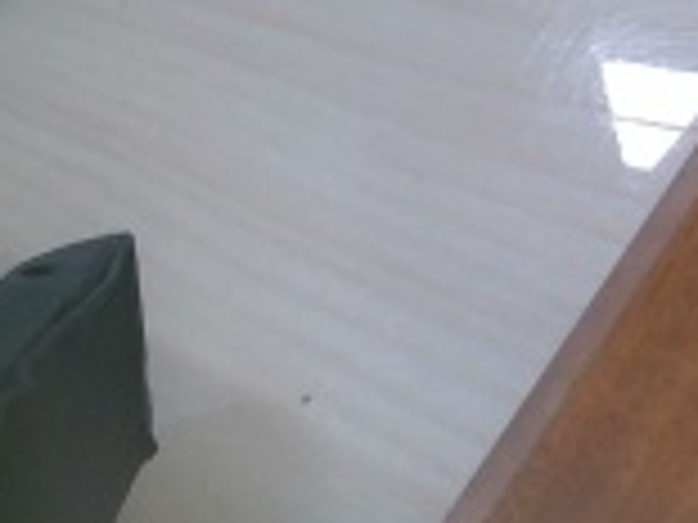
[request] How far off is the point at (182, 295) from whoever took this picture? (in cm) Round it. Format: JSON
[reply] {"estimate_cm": 17}
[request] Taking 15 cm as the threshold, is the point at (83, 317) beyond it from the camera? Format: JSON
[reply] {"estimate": false}
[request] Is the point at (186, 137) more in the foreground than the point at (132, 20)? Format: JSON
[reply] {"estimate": true}
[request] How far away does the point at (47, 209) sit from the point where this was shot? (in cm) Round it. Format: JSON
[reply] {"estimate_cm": 20}
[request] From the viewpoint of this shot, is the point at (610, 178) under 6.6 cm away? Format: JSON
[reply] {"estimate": false}
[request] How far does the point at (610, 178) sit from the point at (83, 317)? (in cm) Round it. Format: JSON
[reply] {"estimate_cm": 9}
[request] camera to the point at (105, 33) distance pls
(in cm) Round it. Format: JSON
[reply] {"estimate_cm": 23}
